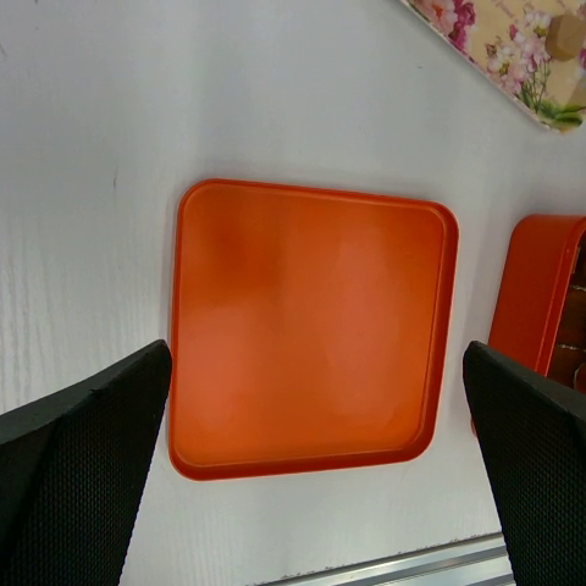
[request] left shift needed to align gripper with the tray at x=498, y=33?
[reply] nope
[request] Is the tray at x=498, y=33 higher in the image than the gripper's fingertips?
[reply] yep
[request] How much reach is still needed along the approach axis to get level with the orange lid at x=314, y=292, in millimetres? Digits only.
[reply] 119
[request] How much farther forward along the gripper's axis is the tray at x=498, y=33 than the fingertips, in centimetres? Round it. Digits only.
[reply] 26
